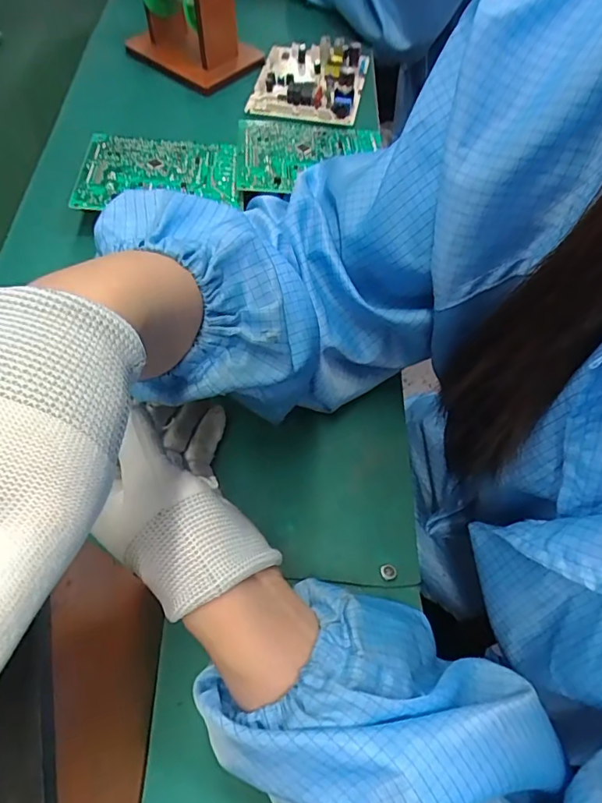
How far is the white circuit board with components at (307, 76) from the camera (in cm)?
54.4
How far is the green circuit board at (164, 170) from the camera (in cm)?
46.0
